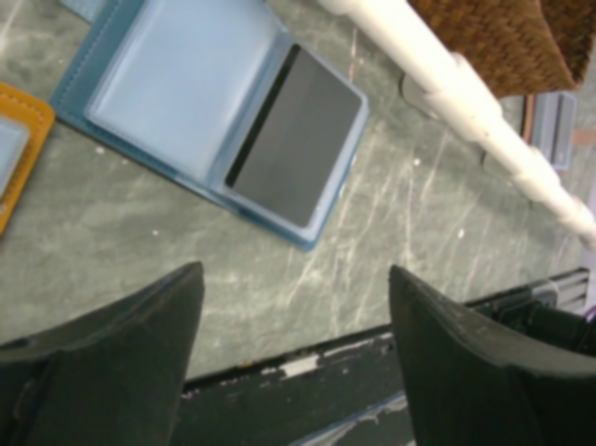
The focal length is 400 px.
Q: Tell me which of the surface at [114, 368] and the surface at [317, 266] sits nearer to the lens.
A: surface at [114, 368]
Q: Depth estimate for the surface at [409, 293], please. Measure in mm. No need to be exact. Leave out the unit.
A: 116
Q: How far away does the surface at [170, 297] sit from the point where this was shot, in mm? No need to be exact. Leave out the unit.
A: 115
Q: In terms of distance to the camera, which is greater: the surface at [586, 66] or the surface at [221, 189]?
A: surface at [586, 66]
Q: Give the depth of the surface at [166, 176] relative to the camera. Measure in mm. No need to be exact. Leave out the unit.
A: 196
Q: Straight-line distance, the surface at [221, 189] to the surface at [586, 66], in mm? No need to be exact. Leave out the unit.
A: 320
